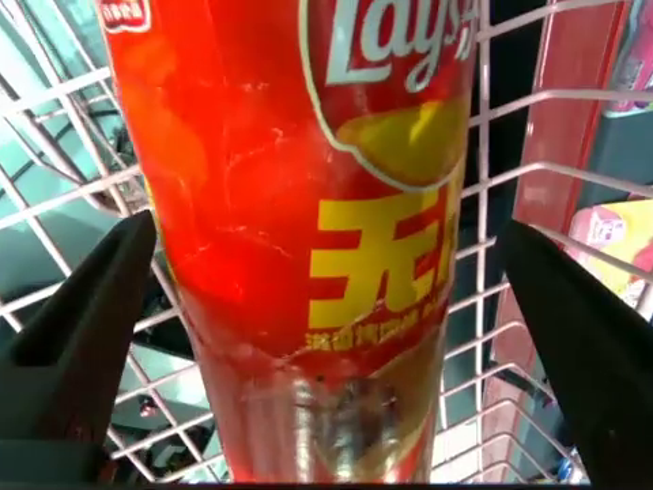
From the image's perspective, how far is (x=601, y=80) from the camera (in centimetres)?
23.2

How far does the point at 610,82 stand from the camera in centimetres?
23.0

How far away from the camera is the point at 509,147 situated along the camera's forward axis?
29.4cm

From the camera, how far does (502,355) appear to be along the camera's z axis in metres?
0.412

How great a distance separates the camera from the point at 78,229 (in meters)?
0.752

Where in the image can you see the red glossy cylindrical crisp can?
(297,245)
